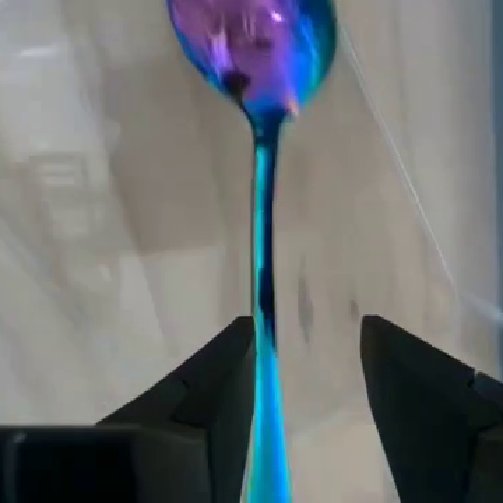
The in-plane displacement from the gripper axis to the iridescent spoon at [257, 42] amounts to 1.4 centimetres left and 6.5 centimetres up.
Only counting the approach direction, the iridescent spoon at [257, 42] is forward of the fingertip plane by 1.8 centimetres.
